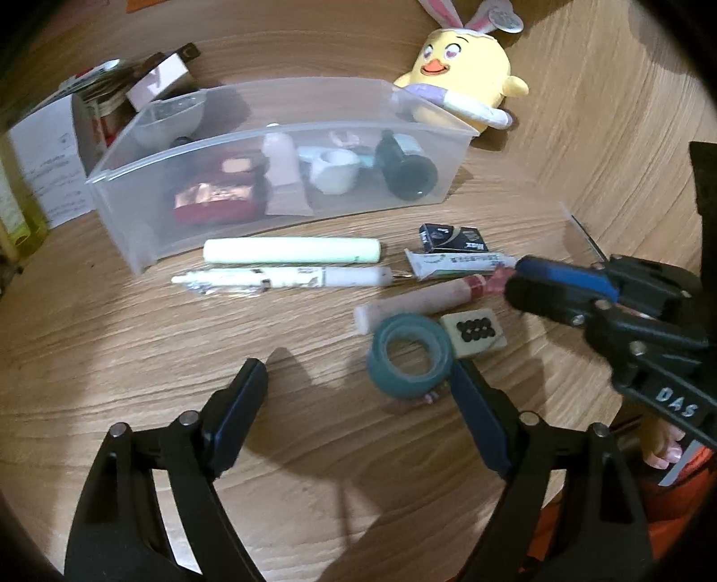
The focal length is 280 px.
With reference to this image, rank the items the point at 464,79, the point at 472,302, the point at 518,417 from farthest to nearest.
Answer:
the point at 464,79 → the point at 472,302 → the point at 518,417

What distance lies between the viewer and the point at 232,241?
0.493 ft

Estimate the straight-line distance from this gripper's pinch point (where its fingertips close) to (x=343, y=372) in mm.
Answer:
9

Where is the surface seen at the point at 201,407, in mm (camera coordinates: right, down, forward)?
(-74, 55, 106)

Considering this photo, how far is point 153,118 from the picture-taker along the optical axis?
0.558 ft

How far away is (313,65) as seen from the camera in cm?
29.1

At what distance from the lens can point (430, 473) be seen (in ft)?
0.335

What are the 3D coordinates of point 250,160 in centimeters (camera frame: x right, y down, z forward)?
(-5.8, -7.0, 12.8)

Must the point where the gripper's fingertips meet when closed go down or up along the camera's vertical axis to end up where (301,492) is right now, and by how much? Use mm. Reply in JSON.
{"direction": "down", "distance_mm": 51}

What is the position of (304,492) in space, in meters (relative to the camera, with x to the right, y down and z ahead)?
(-0.023, 0.085, 0.092)

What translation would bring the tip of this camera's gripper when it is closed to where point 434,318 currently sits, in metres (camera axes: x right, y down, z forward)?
(0.042, -0.019, 0.018)

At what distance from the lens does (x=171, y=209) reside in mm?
126

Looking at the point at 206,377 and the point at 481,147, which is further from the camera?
the point at 481,147

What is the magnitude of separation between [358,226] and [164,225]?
0.433 ft

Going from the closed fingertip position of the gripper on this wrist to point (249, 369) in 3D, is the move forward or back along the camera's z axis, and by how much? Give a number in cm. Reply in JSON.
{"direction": "back", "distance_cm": 3.1}

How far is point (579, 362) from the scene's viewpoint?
14.6 centimetres

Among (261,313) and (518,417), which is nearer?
(518,417)

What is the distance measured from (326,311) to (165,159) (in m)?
0.119

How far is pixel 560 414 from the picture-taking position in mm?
122

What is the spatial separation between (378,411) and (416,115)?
250 mm

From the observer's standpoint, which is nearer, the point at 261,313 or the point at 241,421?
the point at 241,421

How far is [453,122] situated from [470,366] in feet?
0.627

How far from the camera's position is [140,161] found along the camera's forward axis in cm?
9.3

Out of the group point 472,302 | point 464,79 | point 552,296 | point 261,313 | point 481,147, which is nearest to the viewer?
point 552,296

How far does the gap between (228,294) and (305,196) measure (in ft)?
0.256

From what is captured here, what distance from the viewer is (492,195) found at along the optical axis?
25.8 centimetres

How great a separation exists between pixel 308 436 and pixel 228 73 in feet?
1.345
